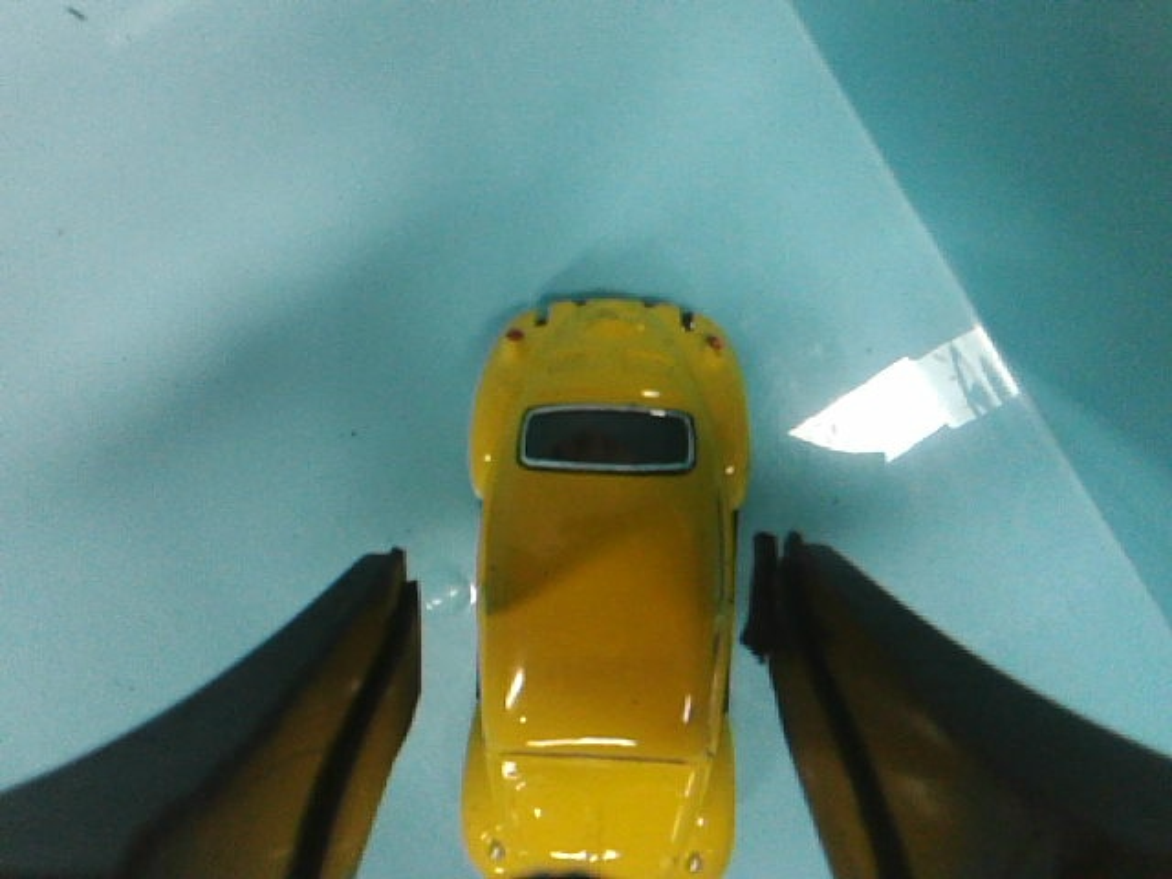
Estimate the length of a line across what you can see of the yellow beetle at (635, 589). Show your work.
Real span ≈ 3.8 cm
Edge pixels: (479, 586), (733, 592)
Span in the image = √((733 − 479)² + (592 − 586)²) = 254 px
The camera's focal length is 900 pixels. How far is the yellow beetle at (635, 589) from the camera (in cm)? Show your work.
Depth = focal length × real span ÷ span in the image = 900 × 3.8 ÷ 254 = 13.5 cm
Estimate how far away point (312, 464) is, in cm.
17.2
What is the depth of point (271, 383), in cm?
17.1
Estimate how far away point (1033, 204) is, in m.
0.126
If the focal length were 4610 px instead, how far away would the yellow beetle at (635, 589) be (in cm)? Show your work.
Depth = focal length × real span ÷ span in the image = 4610 × 3.8 ÷ 254 = 69.0 cm
